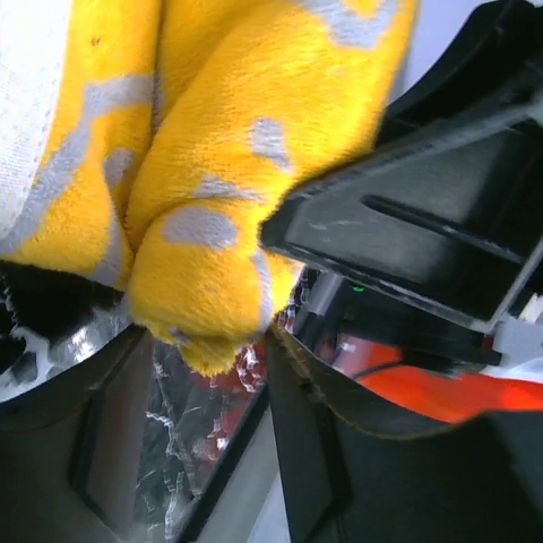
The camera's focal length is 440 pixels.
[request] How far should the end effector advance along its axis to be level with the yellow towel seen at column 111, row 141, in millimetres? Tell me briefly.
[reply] Around 21 millimeters forward.
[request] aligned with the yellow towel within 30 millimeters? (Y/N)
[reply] N
